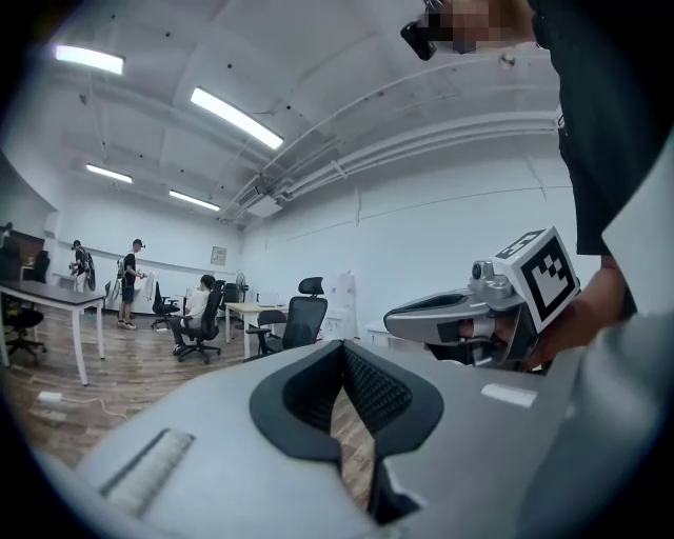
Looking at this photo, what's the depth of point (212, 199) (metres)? Point (212, 199) sits about 3.199 metres away.
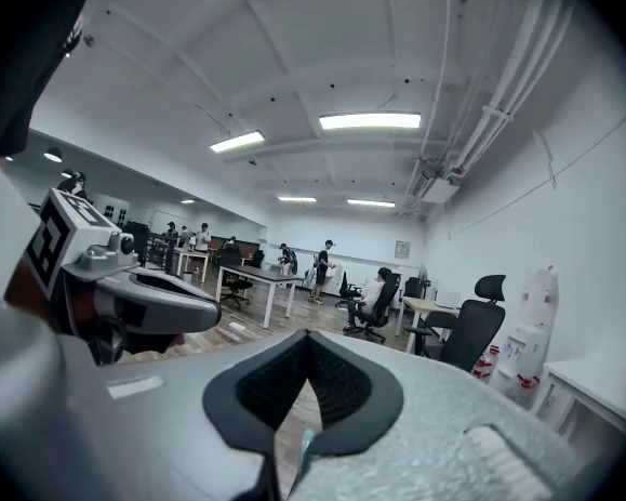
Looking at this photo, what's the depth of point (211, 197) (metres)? Point (211, 197) sits about 3.898 metres away.
